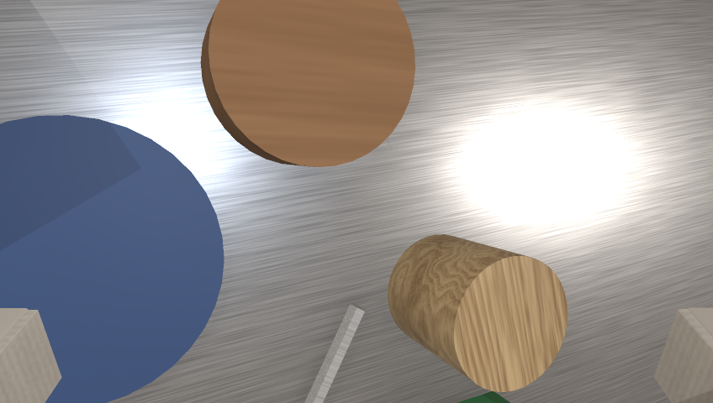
Operator: how far between pixel x=212, y=348 and the coaster @ x=105, y=251
A) 8.7 centimetres
B) 4.6 centimetres
Robot: B
Operator: how far between the cylinder @ x=308, y=76 and pixel x=139, y=312
A) 2.2 centimetres
B) 3.4 centimetres
C) 8.7 centimetres
D) 5.5 centimetres
Robot: C
Operator: how far between pixel x=148, y=6 and pixel x=499, y=153
A) 5.8 centimetres
B) 13.5 centimetres
C) 8.8 centimetres
Robot: B
Operator: how far between pixel x=266, y=270 and pixel x=99, y=18
A) 5.8 centimetres
B) 3.7 centimetres
C) 2.4 centimetres
D) 9.1 centimetres
Robot: D
Operator: Compute the depth of the coaster @ x=105, y=251 in camera coordinates.
A) 32.1 centimetres
B) 143.9 centimetres
C) 15.2 centimetres
D) 68.0 centimetres
Robot: C
